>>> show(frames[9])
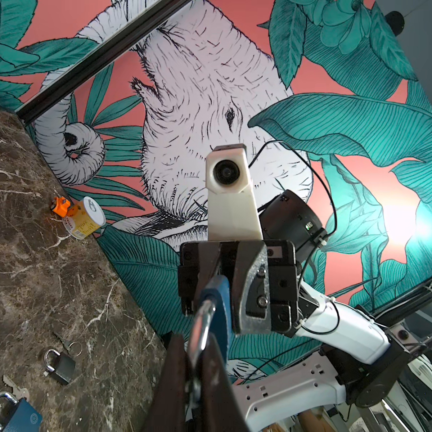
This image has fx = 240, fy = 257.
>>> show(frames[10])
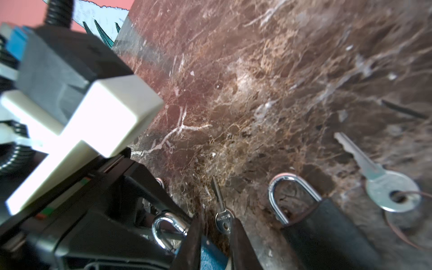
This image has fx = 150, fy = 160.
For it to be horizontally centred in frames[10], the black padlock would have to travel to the left.
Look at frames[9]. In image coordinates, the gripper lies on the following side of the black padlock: right.
